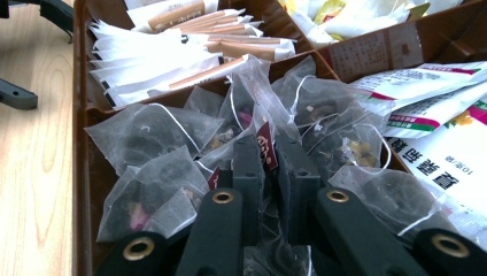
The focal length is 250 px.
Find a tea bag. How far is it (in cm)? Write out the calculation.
Pixel: (151, 129)
Endpoints: (97, 146), (216, 118)
Apparent size = √((216 − 97)² + (146 − 118)²) = 122 px
Physical size ≈ 5.4 cm
Depth = focal length × physical size / apparent size = 250 × 5.4 / 122 = 11.1 cm
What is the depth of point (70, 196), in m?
0.160
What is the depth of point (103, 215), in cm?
9.7
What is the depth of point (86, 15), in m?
0.162
